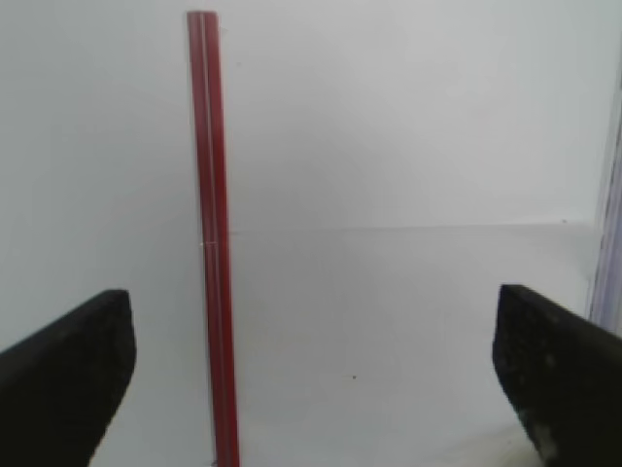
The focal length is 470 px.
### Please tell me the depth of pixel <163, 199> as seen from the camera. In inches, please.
about 7.9 inches

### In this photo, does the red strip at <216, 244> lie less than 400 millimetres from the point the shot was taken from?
yes

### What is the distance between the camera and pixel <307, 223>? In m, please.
about 0.207 metres

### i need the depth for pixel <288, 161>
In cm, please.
about 19.8 centimetres

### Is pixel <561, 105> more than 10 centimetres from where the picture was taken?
yes

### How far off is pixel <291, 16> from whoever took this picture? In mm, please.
about 184 millimetres

